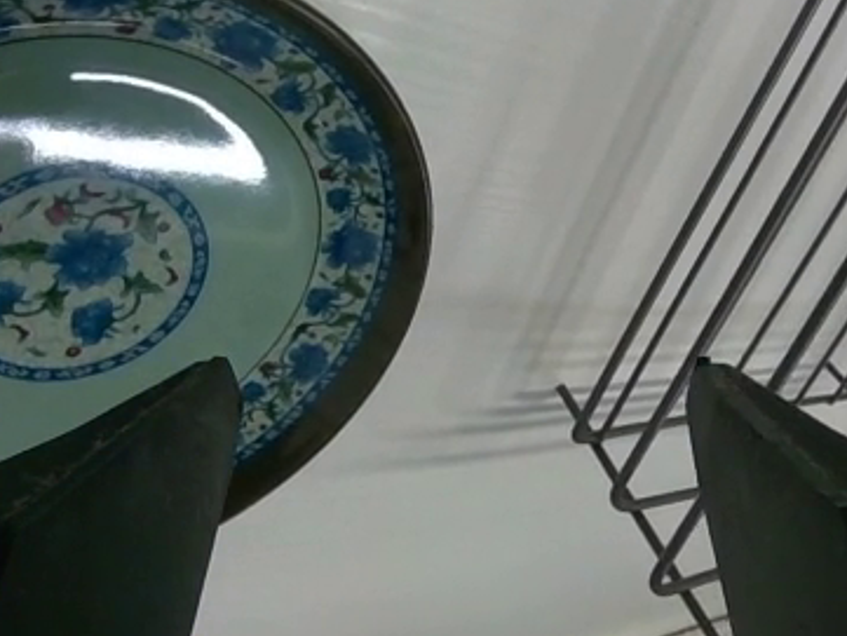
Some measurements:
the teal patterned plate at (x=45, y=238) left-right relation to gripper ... Left.
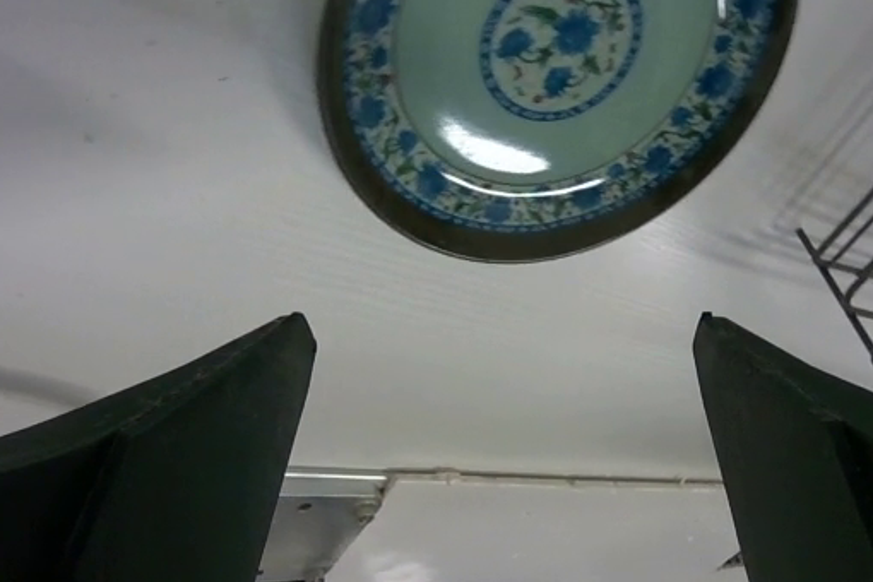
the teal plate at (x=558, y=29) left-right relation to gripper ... Right.
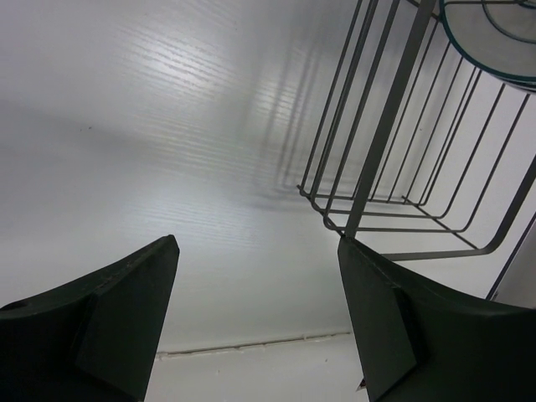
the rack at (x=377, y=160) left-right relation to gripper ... Right.
